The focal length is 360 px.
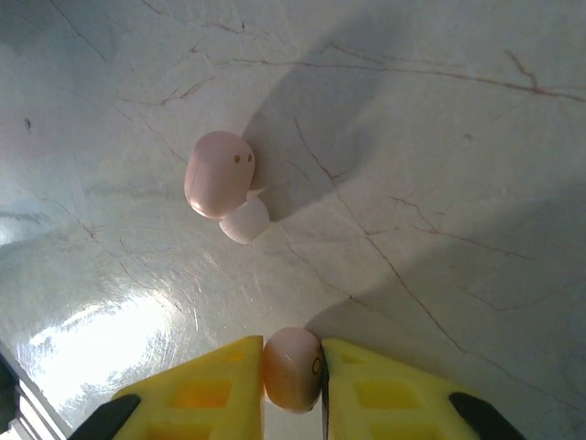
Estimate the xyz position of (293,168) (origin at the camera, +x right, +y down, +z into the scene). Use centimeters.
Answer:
(0.1, -1.3, 8.5)

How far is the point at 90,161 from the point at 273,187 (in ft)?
0.264

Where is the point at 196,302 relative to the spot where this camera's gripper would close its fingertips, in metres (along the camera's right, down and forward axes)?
(-0.032, -0.008, 0.026)

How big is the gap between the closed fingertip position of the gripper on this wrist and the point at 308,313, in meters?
0.011

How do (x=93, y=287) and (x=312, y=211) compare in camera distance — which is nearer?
(x=312, y=211)

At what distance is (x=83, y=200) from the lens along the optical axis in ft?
0.457

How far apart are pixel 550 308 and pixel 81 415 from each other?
0.765ft

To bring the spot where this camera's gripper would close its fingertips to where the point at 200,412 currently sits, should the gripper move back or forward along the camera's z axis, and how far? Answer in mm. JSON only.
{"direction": "back", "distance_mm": 34}

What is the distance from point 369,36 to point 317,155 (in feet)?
0.085

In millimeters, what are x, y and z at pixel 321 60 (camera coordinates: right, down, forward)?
(7, -34, 75)

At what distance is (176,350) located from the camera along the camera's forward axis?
13.2 cm

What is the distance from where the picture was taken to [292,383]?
0.085m

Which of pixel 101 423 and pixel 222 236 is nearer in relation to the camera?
pixel 101 423

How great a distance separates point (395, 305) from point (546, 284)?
0.095ft

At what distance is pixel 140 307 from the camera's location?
13.7 centimetres

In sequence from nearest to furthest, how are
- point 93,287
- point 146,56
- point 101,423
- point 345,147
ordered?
point 101,423 < point 345,147 < point 146,56 < point 93,287

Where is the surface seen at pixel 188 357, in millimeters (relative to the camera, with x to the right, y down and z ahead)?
(-36, 49, 129)

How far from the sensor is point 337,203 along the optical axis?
0.268 ft

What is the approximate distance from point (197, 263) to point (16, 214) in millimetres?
125

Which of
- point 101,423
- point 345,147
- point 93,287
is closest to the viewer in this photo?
point 101,423

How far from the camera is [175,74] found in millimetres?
97

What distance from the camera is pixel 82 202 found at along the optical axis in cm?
14.0

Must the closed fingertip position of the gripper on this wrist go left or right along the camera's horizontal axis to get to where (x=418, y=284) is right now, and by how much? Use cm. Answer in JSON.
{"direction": "right", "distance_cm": 2.6}

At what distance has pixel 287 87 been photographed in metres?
0.081

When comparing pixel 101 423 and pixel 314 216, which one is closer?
pixel 101 423

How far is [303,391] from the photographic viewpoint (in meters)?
0.086

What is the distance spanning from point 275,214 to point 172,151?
0.126 ft
